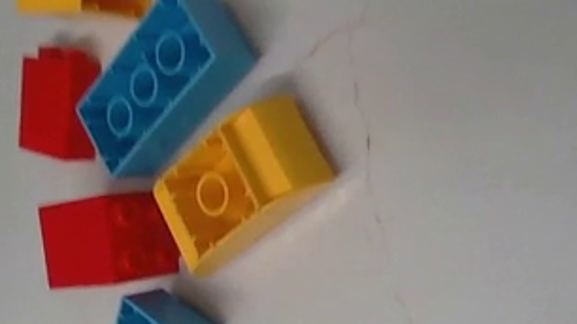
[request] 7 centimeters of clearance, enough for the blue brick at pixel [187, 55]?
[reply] yep
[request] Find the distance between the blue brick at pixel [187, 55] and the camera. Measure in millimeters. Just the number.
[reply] 233
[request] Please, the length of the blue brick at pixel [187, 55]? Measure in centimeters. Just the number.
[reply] 6.7
